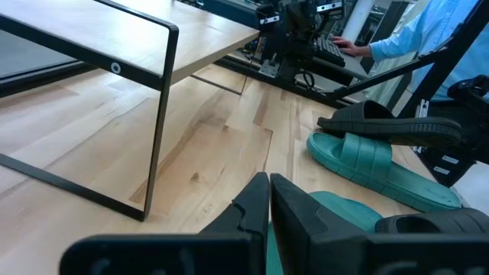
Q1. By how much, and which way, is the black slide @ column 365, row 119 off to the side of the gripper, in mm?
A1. About 202 mm right, I think.

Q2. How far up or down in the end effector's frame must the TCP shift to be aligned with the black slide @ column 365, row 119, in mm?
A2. Move 61 mm down.

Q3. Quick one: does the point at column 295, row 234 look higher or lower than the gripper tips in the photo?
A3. The point at column 295, row 234 is lower in the photo.

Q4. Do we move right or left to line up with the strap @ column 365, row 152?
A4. From what I can see, right.

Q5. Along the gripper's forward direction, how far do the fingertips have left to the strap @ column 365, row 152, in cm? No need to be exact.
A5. 29 cm forward.

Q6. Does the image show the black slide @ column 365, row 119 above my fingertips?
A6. Yes.

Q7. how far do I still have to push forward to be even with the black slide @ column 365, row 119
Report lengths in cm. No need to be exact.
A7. Still 33 cm.

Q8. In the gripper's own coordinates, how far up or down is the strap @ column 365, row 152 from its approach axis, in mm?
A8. Shift 108 mm down.

